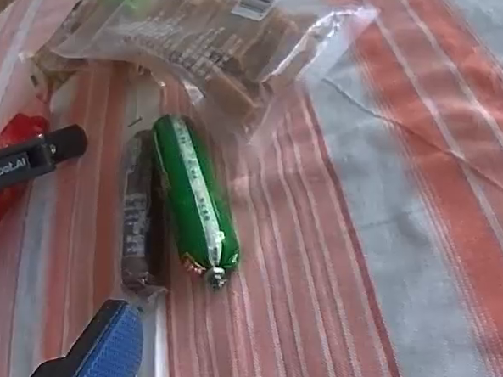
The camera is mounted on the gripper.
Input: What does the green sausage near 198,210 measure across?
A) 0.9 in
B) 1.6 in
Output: A) 0.9 in
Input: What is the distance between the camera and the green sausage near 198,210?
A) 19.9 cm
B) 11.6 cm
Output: A) 19.9 cm
